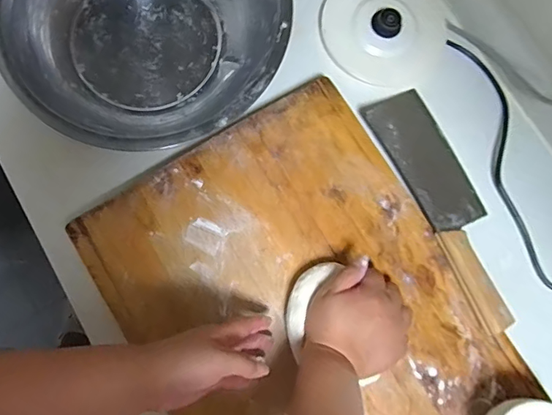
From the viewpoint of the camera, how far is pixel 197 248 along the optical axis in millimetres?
520

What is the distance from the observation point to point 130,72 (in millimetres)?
540

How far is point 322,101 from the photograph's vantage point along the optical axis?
564mm

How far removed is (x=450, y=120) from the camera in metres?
0.620

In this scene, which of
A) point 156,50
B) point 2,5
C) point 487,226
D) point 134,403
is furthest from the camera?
point 487,226

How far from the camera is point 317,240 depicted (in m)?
0.549

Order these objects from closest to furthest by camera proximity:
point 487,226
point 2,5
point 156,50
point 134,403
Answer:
point 134,403 < point 2,5 < point 156,50 < point 487,226

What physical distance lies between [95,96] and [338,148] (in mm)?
296

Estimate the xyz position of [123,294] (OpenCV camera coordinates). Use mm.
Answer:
(-166, 93, 496)

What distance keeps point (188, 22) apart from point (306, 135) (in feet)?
0.674

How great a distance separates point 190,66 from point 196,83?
0.073 ft

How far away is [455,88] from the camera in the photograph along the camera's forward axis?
61.9 centimetres

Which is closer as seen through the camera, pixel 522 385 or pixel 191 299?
pixel 191 299

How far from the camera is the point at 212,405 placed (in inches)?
20.26

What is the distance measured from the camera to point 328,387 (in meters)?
0.414

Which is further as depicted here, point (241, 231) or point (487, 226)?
point (487, 226)

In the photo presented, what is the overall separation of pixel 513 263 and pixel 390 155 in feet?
0.656

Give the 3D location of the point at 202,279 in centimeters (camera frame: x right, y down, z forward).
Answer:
(-8.4, 7.7, 51.8)

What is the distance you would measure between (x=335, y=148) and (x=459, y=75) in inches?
7.43

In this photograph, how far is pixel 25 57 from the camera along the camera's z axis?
45.5 centimetres

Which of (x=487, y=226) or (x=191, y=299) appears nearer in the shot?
(x=191, y=299)

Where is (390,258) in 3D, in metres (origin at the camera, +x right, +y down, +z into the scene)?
(0.120, 0.052, 0.566)

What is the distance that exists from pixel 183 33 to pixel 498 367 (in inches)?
20.30
